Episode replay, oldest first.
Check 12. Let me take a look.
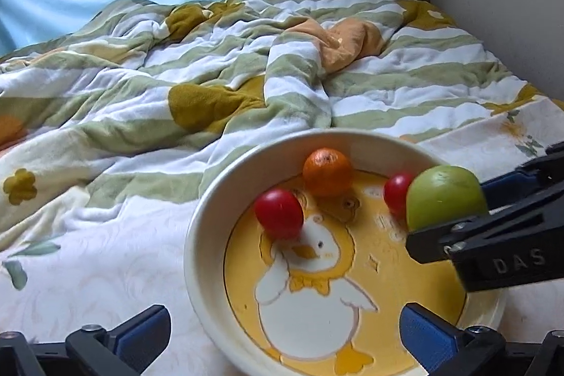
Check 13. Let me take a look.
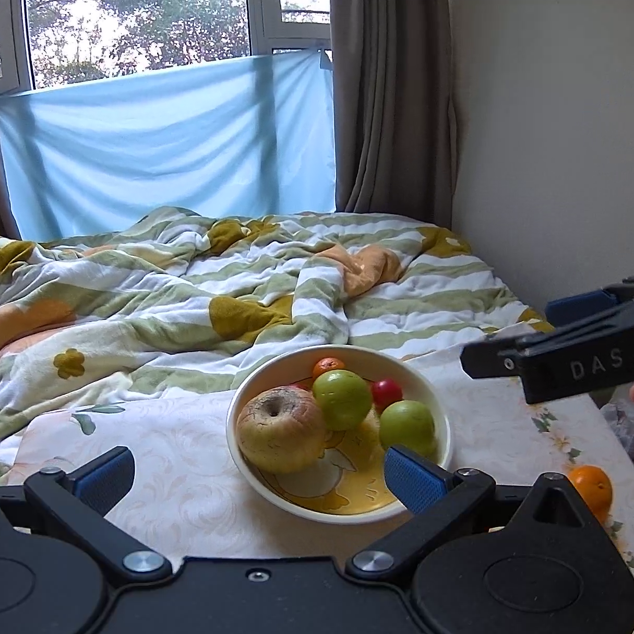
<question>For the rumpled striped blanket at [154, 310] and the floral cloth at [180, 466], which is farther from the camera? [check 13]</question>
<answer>the rumpled striped blanket</answer>
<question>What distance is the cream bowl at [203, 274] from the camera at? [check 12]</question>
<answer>21.2 centimeters</answer>
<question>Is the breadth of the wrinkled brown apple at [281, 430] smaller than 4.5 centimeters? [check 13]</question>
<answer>no</answer>
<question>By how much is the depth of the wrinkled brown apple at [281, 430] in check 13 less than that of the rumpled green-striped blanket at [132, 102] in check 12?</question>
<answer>32.9 centimeters</answer>
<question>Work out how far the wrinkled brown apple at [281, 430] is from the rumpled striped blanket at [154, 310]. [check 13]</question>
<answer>58.5 centimeters</answer>
